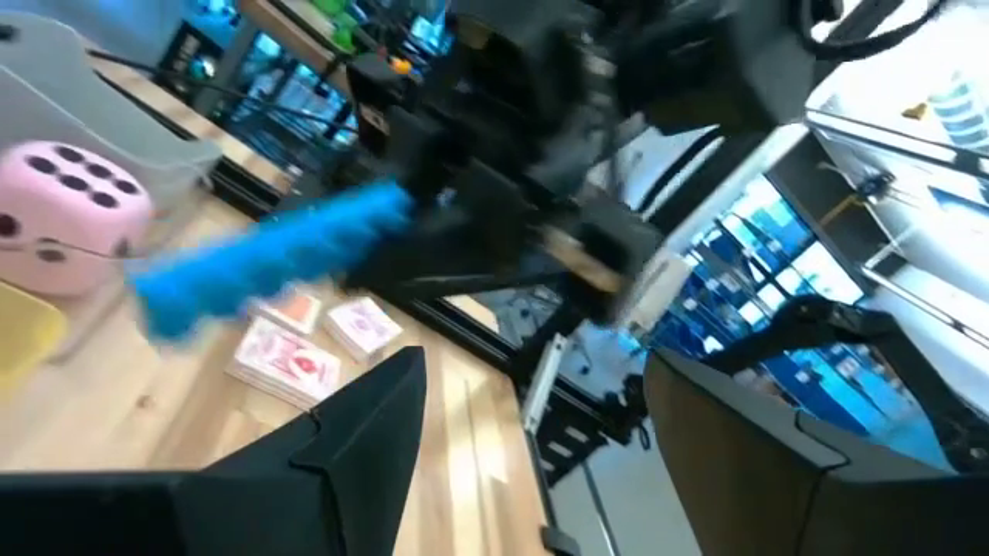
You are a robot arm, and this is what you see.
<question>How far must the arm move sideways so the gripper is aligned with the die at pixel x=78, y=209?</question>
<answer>left by 0.289m</answer>
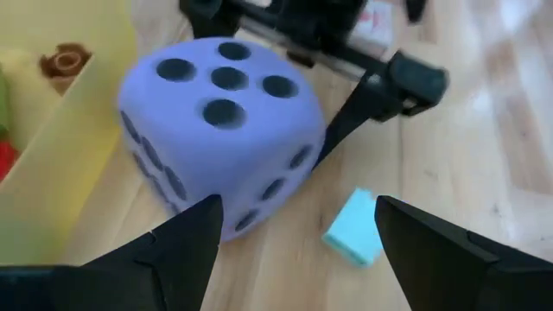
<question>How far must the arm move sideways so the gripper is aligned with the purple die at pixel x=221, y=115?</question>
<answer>left by 0.034m</answer>
